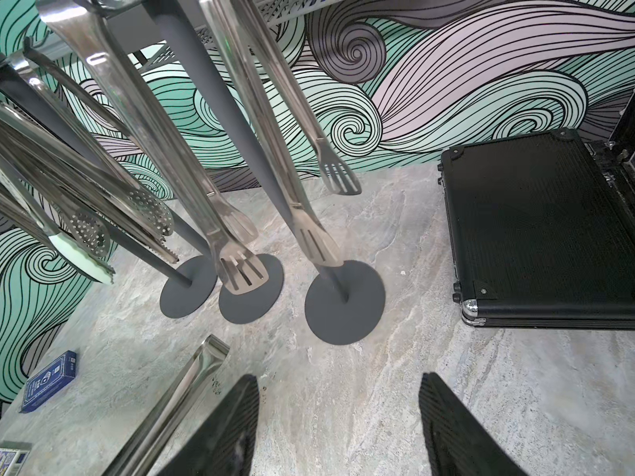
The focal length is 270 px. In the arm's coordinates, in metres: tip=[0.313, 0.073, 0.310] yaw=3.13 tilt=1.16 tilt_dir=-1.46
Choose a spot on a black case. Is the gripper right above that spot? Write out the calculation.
Black case: pixel (555, 260)
Where the gripper would land: (404, 446)
Offset right in the picture ≈ 0.220 m
Offset up in the picture ≈ 0.175 m
Picture right, in the arm's axes = (cos(yaw), sin(yaw)) = (cos(3.13), sin(3.13)) = (-1.000, 0.012)
Picture up, in the arm's axes = (-sin(yaw), cos(yaw)) = (-0.012, -1.000)
Move = offset right * picture right + offset up * picture up = 0.220 * (-1.000, 0.012) + 0.175 * (-0.012, -1.000) = (-0.222, -0.172) m
New position = tip + move = (0.313, 0.073) + (-0.222, -0.172) = (0.091, -0.099) m
Distance to move = sqrt((-0.222)^2 + (-0.172)^2) = 0.281 m
Lined up (within 0.02 m)? 0.281 >= 0.02, so no
